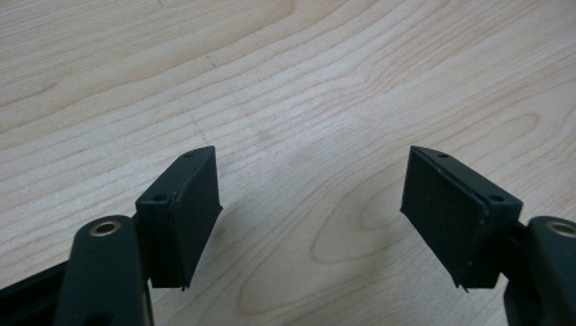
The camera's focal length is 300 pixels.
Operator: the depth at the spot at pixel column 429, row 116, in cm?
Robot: 13.6 centimeters
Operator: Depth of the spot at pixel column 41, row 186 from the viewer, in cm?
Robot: 11.3 centimeters
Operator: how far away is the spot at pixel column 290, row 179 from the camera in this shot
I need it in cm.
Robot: 11.9 centimeters
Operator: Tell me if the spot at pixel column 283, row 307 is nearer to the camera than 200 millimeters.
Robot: yes
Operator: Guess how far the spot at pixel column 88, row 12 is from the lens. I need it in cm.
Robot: 16.1 centimeters
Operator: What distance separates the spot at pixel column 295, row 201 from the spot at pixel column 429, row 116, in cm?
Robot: 7.6 centimeters
